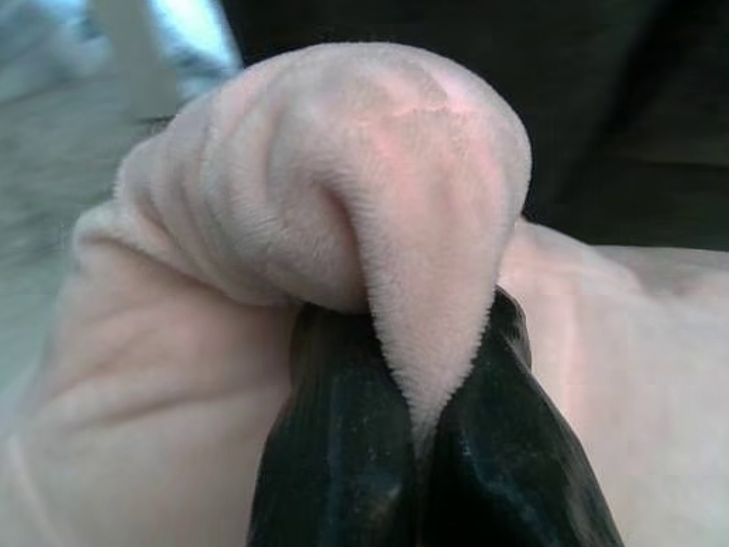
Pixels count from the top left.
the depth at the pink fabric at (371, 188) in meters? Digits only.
0.061

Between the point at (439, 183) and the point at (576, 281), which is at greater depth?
point at (576, 281)

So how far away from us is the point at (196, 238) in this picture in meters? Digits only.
0.096

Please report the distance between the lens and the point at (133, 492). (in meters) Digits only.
0.109

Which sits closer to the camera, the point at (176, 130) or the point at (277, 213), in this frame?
point at (277, 213)

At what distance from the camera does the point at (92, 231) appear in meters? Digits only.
0.113

